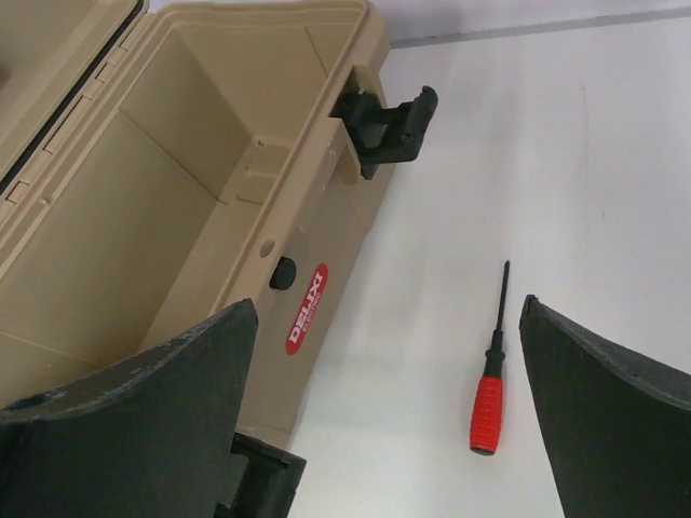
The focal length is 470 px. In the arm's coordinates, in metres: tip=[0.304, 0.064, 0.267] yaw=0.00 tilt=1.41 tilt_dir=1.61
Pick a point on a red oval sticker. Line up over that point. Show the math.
Red oval sticker: at (307, 309)
Spot straight below the gripper: (471, 428)
Offset right in the picture ≈ -0.119 m
Offset up in the picture ≈ 0.090 m
Picture right, in the arm's axes = (cos(yaw), sin(yaw)) = (cos(0.00), sin(0.00)) = (1.000, 0.000)
Picture up, in the arm's axes = (-sin(yaw), cos(yaw)) = (0.000, 1.000)
Move = offset right * picture right + offset up * picture up = -0.119 * (1.000, 0.000) + 0.090 * (0.000, 1.000) = (-0.119, 0.090) m
New position = tip + move = (0.304, 0.064) + (-0.119, 0.090) = (0.185, 0.154) m
Distance to move = sqrt((-0.119)^2 + 0.090^2) = 0.149 m
Lined up to begin with (within 0.02 m)? 0.149 >= 0.02, so no
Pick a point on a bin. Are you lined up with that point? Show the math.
Bin: at (201, 183)
Spot straight below the gripper: (471, 428)
Offset right in the picture ≈ -0.263 m
Offset up in the picture ≈ 0.258 m
Picture right, in the arm's axes = (cos(yaw), sin(yaw)) = (cos(0.00), sin(0.00)) = (1.000, 0.000)
Picture up, in the arm's axes = (-sin(yaw), cos(yaw)) = (0.000, 1.000)
Move = offset right * picture right + offset up * picture up = -0.263 * (1.000, 0.000) + 0.258 * (0.000, 1.000) = (-0.263, 0.258) m
New position = tip + move = (0.304, 0.064) + (-0.263, 0.258) = (0.041, 0.322) m
Distance to move = sqrt((-0.263)^2 + 0.258^2) = 0.368 m
Lined up (within 0.02 m)? 0.368 >= 0.02, so no
